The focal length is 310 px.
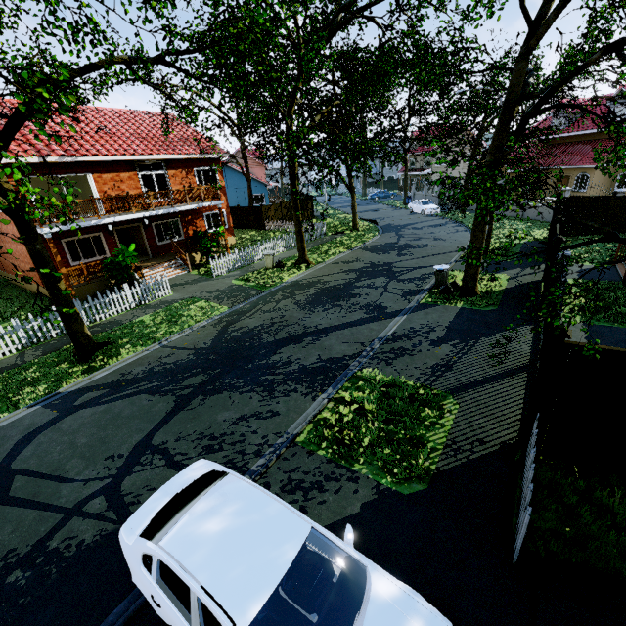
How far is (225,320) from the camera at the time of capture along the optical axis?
508 inches

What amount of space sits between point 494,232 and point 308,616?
25.0m

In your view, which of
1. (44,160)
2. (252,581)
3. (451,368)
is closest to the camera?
(252,581)

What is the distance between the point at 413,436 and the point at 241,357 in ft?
19.0

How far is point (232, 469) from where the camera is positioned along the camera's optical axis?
6.30 m

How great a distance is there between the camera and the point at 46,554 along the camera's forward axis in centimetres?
509

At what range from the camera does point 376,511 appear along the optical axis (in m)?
5.18

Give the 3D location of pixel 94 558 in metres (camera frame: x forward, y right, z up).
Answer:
(4.98, -3.48, -3.90)

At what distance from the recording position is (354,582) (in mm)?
3484

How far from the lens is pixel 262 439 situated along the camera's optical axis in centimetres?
693

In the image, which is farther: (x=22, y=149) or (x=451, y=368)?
(x=22, y=149)

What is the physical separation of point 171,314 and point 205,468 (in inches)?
393

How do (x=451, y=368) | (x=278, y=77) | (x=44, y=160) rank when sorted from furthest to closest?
1. (x=278, y=77)
2. (x=451, y=368)
3. (x=44, y=160)

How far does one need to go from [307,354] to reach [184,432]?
4150 mm

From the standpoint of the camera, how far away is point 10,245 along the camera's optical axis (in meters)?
16.7

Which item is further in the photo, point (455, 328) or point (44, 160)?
point (455, 328)

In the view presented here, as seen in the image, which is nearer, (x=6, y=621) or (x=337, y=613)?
(x=337, y=613)

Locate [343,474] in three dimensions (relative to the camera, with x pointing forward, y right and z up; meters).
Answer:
(5.86, 0.58, -3.03)

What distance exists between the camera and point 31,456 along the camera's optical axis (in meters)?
7.03

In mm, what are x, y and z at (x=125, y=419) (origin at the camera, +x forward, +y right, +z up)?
(7887, -4720, -2674)

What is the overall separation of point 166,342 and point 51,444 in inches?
186

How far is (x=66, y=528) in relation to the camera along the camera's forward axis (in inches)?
215

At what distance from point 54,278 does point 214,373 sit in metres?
5.91
